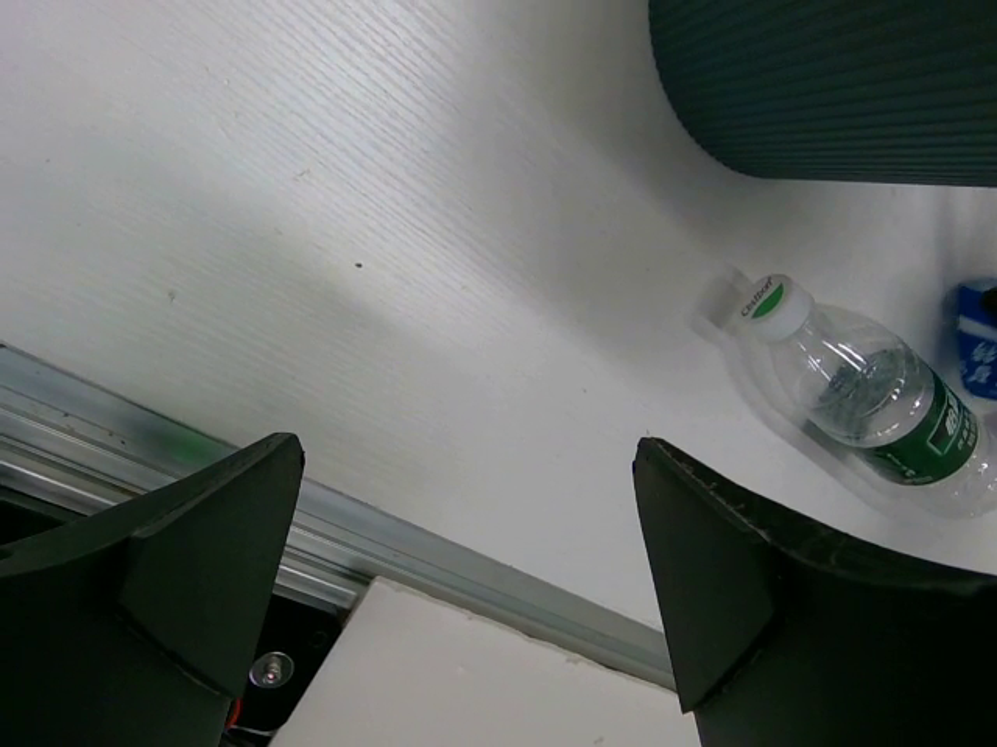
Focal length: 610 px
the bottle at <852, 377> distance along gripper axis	0.124m
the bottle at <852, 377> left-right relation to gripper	right
